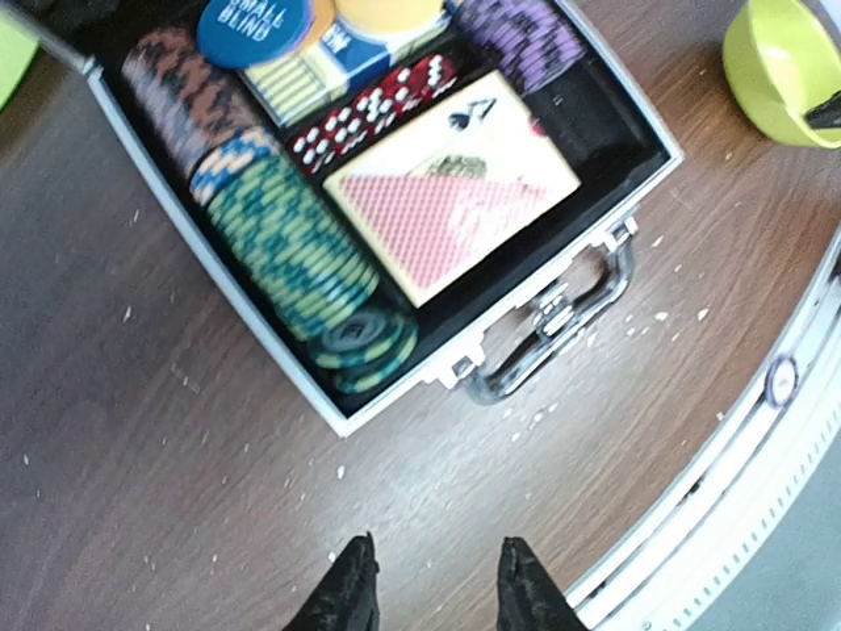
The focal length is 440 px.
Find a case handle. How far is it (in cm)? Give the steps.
Location: (561, 321)
Edges: (469, 392), (632, 253)
Apparent span = √((632 − 469)² + (392 − 253)²) = 214 px
True span ≈ 10.4 cm
Depth = focal length × true span / apparent span = 440 × 10.4 / 214 = 21.4 cm
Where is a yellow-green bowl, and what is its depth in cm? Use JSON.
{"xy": [764, 71], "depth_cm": 17.1}
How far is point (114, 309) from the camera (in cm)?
18.1
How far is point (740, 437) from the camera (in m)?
0.24
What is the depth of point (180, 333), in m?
0.19
